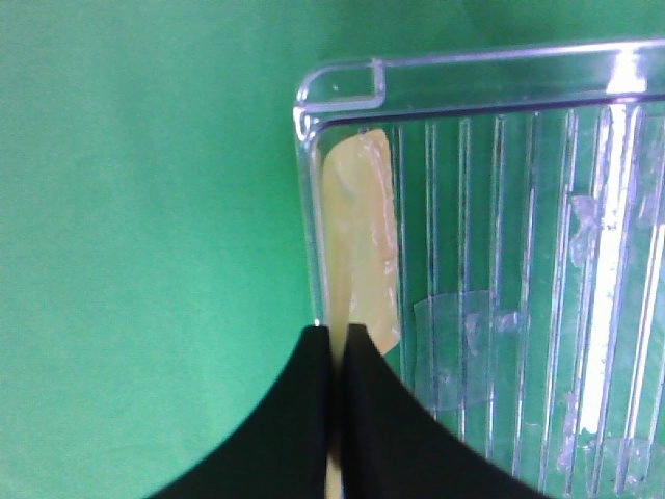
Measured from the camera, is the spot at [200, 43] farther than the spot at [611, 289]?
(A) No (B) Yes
A
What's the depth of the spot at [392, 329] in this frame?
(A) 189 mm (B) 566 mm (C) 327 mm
A
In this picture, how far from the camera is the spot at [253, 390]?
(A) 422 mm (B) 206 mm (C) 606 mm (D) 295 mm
B
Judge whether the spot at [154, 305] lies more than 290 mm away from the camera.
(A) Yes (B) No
B
